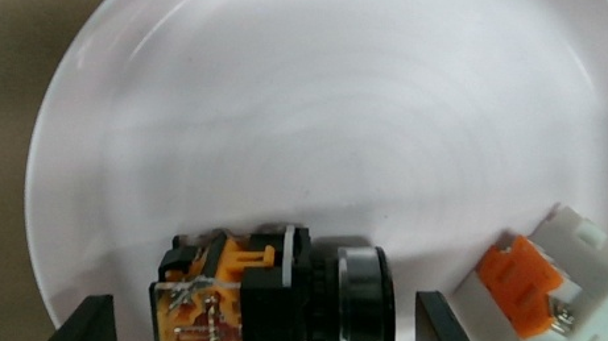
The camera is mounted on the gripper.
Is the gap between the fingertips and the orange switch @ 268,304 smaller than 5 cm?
Yes.
